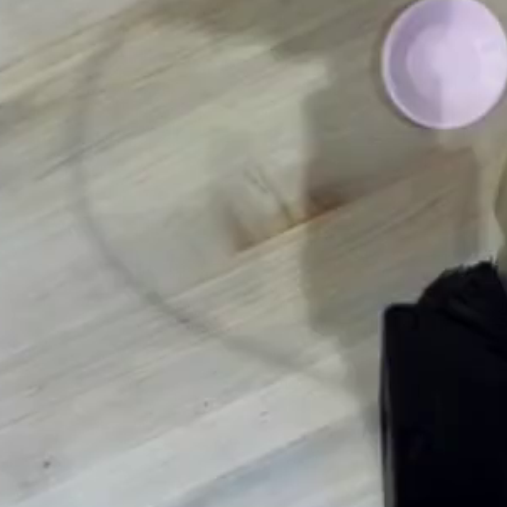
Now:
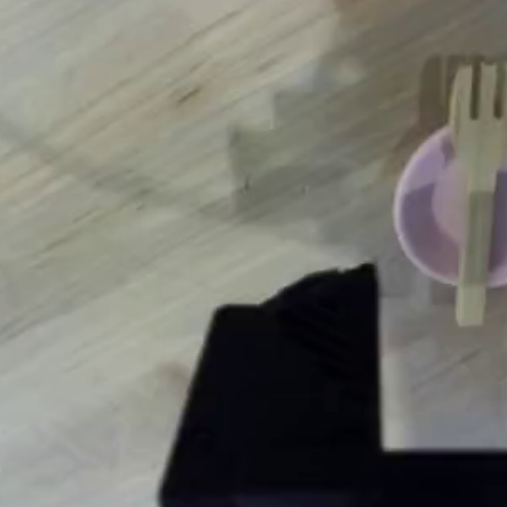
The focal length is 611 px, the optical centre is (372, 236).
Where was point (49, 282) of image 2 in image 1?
[143, 103]
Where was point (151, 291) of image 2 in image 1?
[212, 118]
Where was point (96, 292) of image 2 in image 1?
[174, 115]
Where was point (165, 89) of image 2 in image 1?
out of view
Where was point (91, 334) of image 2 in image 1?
[163, 152]
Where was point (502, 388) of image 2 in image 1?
[461, 237]
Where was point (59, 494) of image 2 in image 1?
[107, 309]
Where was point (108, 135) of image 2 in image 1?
out of view
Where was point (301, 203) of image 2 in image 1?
[321, 58]
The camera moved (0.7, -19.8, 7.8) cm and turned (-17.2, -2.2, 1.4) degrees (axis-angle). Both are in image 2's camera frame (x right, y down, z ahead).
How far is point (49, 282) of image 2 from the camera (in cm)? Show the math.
Same point in image 1: (143, 103)
Lens distortion: small
Without the rotation = (143, 103) rotated by (17.2, 2.2, -1.4) degrees = (138, -99)
Parallax in y = -99 - 282 = -381 px
Pixels from centre = -99 - 236 = -335 px
Depth = (focal length · move down - pixels from centre · move ahead) / parallax = (611 · (-19.8) - (-335) · 7.8) / (-381) = (-12097.8 - (-2613)) / (-381) = -9484.8 / (-381) = 24.9 cm
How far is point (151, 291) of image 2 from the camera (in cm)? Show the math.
Same point in image 1: (212, 118)
Lens distortion: small
Without the rotation = (212, 118) rotated by (17.2, 2.2, -1.4) degrees = (215, -84)
Parallax in y = -84 - 291 = -375 px
Pixels from centre = -84 - 236 = -320 px
Depth = (focal length · move down - pixels from centre · move ahead) / parallax = (611 · (-19.8) - (-320) · 7.8) / (-375) = (-12097.8 - (-2496)) / (-375) = -9601.8 / (-375) = 25.6 cm
